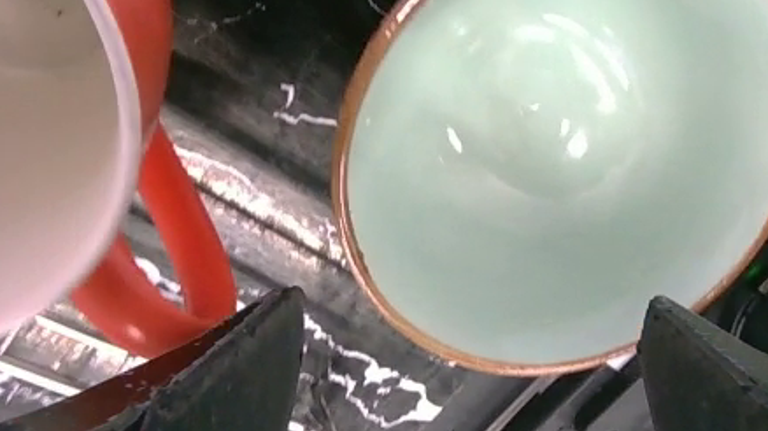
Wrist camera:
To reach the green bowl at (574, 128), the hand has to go right.
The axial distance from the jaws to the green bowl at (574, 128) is 6.2 centimeters.
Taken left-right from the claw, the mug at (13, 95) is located 10.6 centimeters left.
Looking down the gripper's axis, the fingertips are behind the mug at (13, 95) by 4.5 centimeters.
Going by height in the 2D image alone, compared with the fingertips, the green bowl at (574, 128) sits higher.
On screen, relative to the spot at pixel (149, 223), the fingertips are lower.
